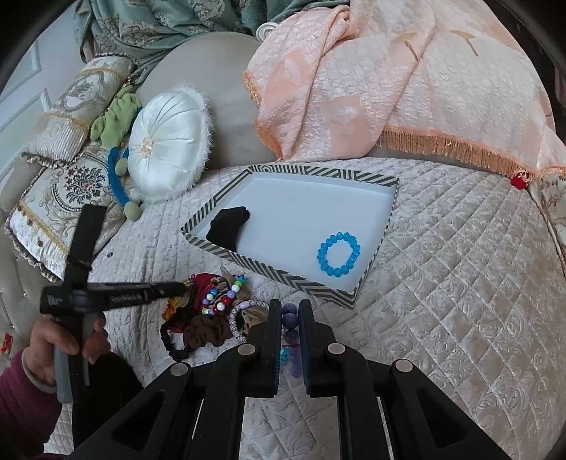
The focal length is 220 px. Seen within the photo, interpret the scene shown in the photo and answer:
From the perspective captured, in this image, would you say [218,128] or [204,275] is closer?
[204,275]

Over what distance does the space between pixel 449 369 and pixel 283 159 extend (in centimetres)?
55.2

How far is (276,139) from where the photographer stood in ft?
1.679

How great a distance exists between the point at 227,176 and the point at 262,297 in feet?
1.420

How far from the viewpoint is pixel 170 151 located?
506 millimetres

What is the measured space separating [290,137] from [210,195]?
24.9 cm

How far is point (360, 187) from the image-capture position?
361mm

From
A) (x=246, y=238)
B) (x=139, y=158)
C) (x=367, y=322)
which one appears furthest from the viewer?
(x=139, y=158)

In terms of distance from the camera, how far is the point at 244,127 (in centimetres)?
55.4

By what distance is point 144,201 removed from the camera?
687mm

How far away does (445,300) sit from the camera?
193 mm

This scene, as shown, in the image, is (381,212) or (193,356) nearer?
(193,356)

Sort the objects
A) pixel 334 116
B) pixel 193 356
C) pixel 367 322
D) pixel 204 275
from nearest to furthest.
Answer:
pixel 367 322 < pixel 193 356 < pixel 204 275 < pixel 334 116

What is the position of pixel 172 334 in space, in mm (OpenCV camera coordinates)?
(-156, 116, 259)

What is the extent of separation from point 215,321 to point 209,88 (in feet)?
2.101

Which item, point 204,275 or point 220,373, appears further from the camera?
point 204,275

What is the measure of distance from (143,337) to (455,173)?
2.158ft

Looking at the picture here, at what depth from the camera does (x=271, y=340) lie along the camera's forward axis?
8.2cm

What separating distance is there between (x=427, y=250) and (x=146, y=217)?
0.712 m

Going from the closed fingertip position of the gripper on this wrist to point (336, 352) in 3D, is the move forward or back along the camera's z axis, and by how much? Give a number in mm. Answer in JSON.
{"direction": "back", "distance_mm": 59}

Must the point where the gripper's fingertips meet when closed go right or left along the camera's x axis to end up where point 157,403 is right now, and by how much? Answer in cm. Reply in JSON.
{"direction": "left", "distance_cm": 4.0}

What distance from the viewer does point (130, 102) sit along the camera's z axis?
574 mm

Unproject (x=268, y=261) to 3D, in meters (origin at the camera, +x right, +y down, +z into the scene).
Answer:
(-0.023, 0.014, 0.308)

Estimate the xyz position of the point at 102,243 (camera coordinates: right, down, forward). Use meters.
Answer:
(-0.622, -0.027, 0.552)

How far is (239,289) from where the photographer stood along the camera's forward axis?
24.9 centimetres

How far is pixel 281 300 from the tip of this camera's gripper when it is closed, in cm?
13.5

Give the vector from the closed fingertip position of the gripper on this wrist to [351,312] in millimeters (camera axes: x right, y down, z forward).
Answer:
(71, 30, 94)
